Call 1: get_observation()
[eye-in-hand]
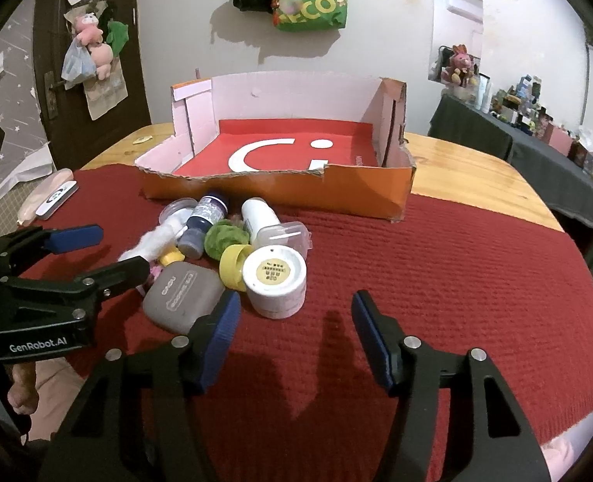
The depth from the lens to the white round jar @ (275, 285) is 0.125 m.
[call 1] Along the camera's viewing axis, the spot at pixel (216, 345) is 0.080 m out.
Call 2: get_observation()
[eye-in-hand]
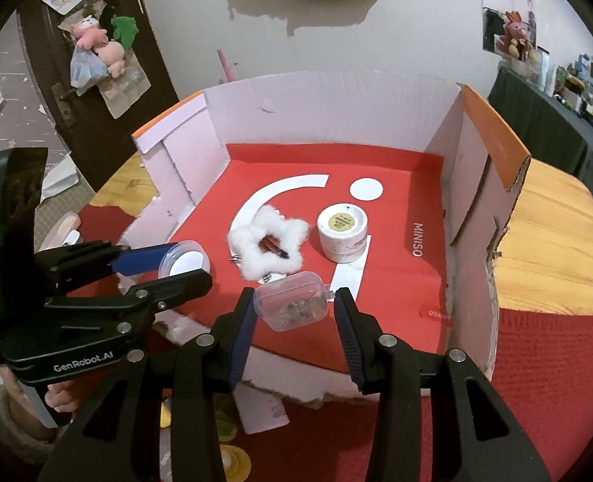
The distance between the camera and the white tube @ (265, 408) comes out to 0.107 m.
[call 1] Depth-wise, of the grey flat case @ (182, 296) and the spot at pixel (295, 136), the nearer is the grey flat case @ (182, 296).
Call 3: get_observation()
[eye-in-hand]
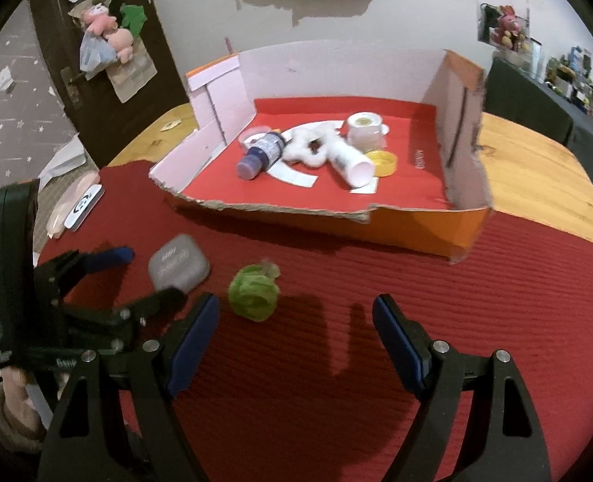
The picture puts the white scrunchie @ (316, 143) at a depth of 0.238 m.
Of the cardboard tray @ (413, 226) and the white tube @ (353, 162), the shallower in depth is the cardboard tray.
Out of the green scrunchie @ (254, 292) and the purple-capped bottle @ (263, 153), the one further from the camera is the purple-capped bottle.
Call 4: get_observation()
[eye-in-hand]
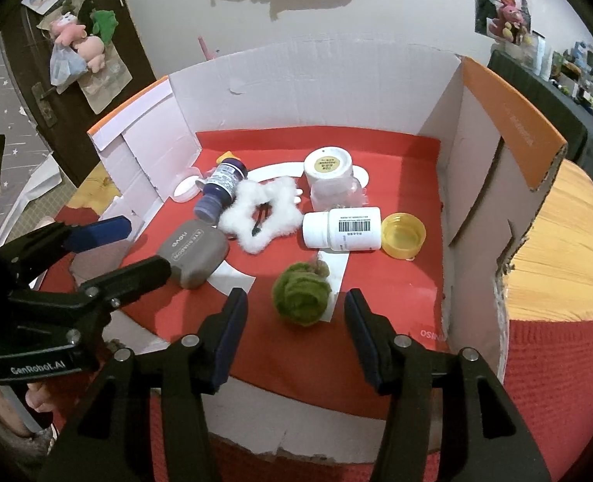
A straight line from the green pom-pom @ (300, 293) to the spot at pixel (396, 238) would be 0.076 m long.
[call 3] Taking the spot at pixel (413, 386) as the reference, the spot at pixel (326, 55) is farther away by 0.164 m.
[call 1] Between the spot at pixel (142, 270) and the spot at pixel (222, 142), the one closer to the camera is the spot at pixel (142, 270).
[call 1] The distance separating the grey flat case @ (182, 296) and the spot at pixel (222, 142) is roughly 0.292 m.
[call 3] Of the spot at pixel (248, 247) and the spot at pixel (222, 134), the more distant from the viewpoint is the spot at pixel (222, 134).
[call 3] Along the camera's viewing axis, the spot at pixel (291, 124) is 0.288 m out.
